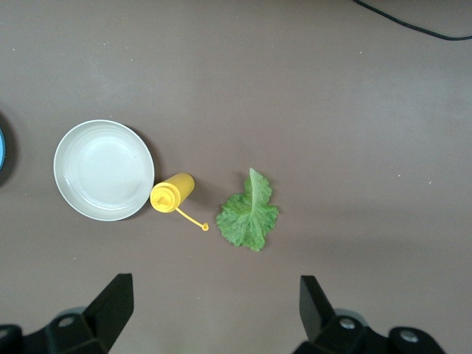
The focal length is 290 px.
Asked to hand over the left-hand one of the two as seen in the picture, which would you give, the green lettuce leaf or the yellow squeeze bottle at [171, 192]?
the yellow squeeze bottle

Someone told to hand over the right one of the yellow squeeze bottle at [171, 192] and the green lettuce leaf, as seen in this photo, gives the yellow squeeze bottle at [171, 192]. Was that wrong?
yes

